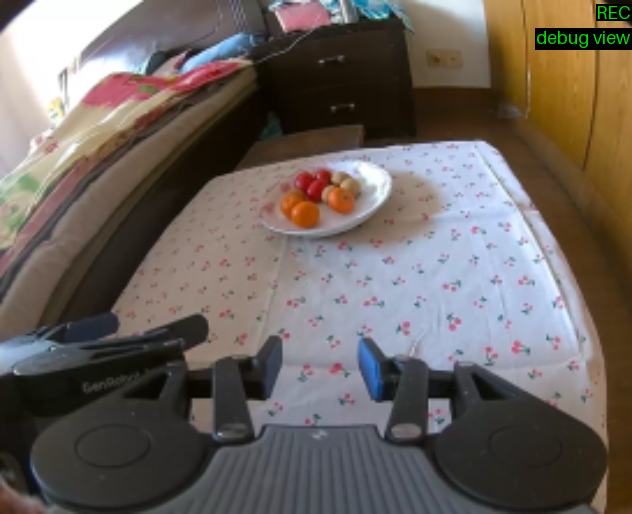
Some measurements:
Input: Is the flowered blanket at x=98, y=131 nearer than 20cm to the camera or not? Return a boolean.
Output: false
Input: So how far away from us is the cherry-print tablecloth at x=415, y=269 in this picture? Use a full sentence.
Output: The depth of the cherry-print tablecloth at x=415, y=269 is 29.1cm.
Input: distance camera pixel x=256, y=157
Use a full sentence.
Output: The depth of pixel x=256, y=157 is 60.9cm.
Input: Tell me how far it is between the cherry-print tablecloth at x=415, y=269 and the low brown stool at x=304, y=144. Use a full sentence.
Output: The direct distance between the cherry-print tablecloth at x=415, y=269 and the low brown stool at x=304, y=144 works out to 42.9cm.
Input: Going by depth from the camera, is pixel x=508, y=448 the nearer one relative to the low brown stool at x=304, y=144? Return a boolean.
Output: true
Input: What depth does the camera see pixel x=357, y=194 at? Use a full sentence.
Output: The estimated depth of pixel x=357, y=194 from the camera is 38.9cm.
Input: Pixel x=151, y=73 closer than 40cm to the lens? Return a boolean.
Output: false
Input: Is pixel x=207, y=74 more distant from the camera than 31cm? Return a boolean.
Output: true
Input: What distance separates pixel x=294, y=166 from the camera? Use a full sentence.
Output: In camera coordinates, pixel x=294, y=166 has a depth of 52.4cm.
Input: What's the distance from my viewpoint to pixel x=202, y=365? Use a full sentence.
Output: Pixel x=202, y=365 lies at roughly 26.9cm from the camera.
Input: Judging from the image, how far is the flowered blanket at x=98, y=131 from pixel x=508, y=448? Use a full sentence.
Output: distance from the flowered blanket at x=98, y=131 to pixel x=508, y=448 is roughly 69.0cm
